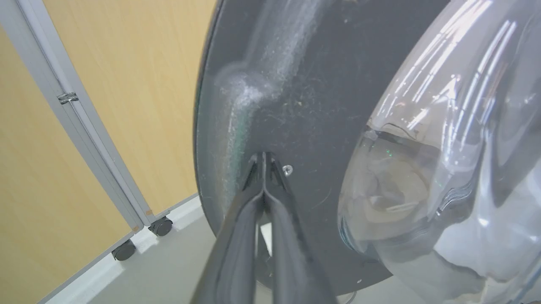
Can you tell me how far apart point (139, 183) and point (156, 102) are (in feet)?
0.899

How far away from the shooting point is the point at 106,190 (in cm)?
61.3

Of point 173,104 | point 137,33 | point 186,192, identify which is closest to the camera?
point 137,33

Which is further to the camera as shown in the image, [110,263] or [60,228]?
[110,263]

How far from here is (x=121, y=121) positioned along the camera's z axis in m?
0.573

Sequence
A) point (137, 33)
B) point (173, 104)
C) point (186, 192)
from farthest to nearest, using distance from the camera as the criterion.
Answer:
point (186, 192)
point (173, 104)
point (137, 33)

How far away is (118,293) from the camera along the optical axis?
1.938ft

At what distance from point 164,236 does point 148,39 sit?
65.8cm

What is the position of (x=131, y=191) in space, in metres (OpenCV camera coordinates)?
(-0.438, 0.144, 0.663)

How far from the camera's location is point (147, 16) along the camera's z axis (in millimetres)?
510

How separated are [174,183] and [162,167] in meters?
0.082

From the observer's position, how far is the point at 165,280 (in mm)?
611

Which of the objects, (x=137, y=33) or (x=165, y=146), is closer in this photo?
(x=137, y=33)

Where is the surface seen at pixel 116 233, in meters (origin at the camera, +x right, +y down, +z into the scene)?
(-0.505, 0.293, 0.679)

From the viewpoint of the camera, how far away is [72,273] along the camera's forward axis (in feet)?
2.024

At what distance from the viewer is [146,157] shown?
65.4 centimetres

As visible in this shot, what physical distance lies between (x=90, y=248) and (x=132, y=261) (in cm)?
13.3

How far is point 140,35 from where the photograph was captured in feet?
1.705

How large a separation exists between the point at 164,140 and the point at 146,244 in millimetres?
392

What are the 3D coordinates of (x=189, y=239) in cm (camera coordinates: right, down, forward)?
(-27.9, 33.2, 73.6)

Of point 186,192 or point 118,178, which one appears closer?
point 118,178

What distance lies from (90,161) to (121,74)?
25.5 centimetres

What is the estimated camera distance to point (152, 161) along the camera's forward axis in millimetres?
671
